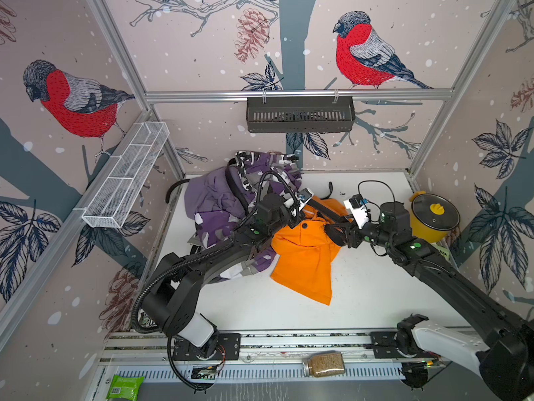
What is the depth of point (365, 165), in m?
1.265
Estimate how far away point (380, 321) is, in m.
0.801
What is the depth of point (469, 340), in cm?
51.5
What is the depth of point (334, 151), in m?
1.192
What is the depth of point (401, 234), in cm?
60.1
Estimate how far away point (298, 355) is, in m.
0.732
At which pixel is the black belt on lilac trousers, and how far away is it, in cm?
(168, 192), 116.3 cm
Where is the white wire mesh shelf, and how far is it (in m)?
(141, 147), 0.891 m
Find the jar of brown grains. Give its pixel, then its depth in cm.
(327, 362), 68.1 cm
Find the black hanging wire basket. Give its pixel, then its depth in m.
(265, 114), 0.958 m
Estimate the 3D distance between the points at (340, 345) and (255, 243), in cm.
45.5
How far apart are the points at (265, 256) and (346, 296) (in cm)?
32.6
